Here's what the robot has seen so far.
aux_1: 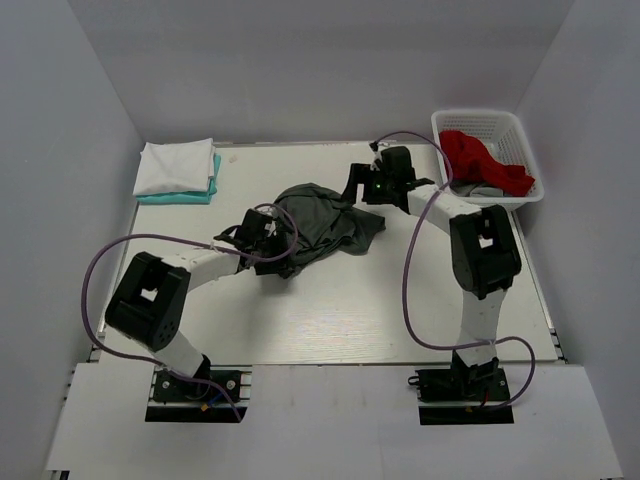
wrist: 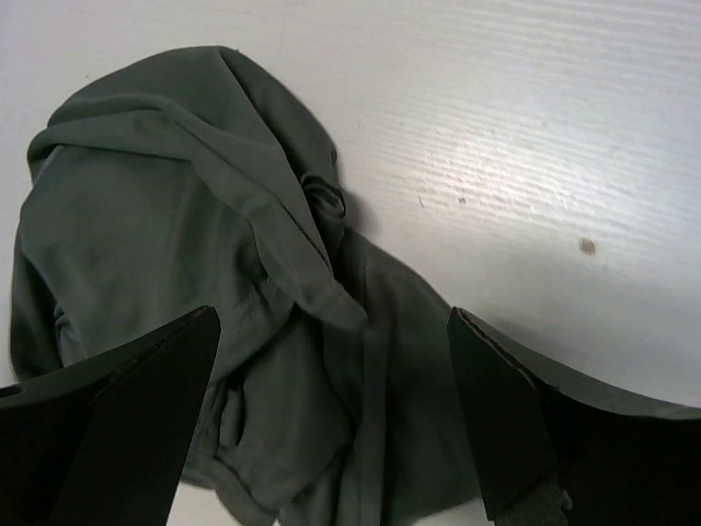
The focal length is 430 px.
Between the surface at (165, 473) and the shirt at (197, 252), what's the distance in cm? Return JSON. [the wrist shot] {"answer_cm": 12.0}
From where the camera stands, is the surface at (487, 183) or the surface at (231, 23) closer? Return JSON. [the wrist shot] {"answer": "surface at (487, 183)"}
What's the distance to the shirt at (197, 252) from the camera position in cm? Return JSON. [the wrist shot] {"answer_cm": 20.8}
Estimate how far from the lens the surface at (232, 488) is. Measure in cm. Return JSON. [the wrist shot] {"answer_cm": 22.9}
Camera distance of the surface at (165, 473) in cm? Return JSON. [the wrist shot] {"answer_cm": 10.8}
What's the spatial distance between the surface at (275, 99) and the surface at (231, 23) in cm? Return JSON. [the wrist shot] {"answer_cm": 6.7}
